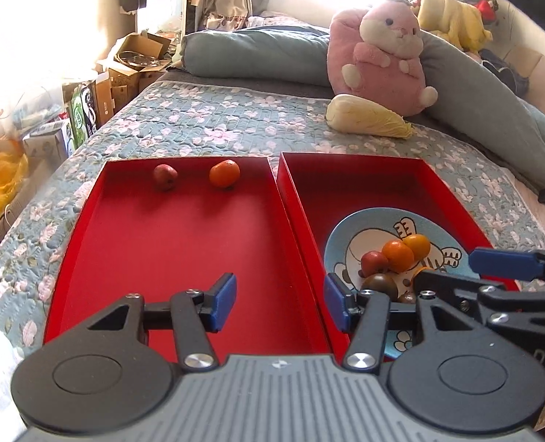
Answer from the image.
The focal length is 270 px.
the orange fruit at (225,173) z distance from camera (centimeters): 35.2
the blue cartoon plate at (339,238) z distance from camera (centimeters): 29.4
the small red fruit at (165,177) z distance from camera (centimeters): 33.5
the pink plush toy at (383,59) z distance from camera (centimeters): 57.4
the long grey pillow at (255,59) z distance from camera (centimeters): 68.8
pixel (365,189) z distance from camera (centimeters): 38.9
